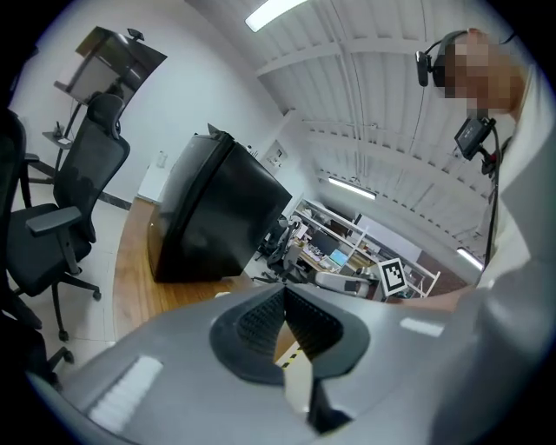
In terms of distance to the camera, between pixel (332, 241) and pixel (299, 109) the larger belongs to pixel (332, 241).
The Euclidean distance from pixel (308, 262) to pixel (277, 268) measures 0.67 metres.
Between pixel (277, 268) and pixel (285, 230), the one more in the foreground is pixel (277, 268).
